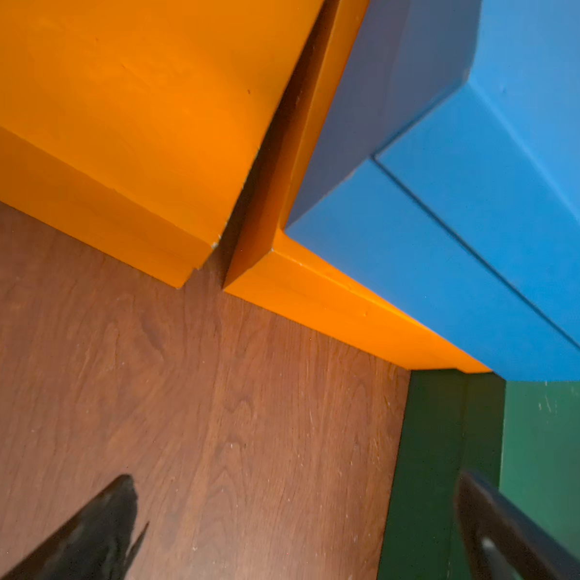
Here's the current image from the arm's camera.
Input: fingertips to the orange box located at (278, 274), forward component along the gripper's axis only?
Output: It's 15.5 cm.
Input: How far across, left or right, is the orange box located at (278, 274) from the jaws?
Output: Close to 1.5 cm left.
